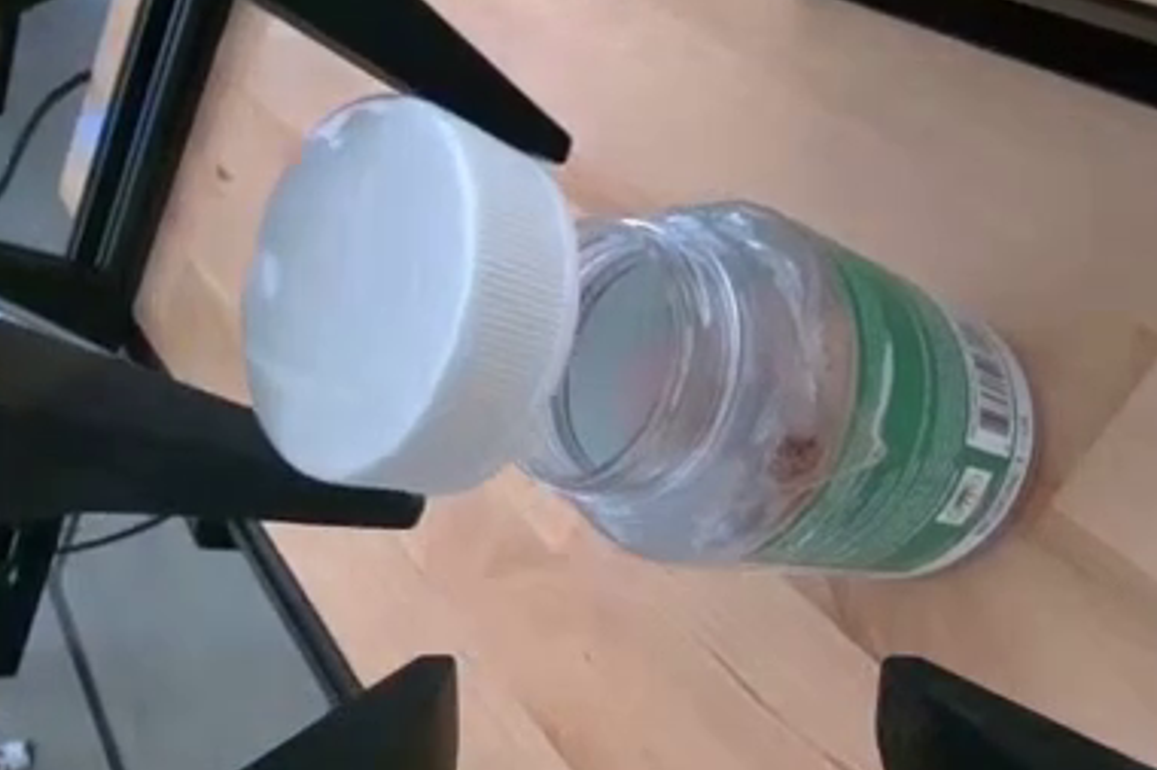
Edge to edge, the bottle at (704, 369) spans 5.0 cm.
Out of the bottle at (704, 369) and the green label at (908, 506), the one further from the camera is the green label.
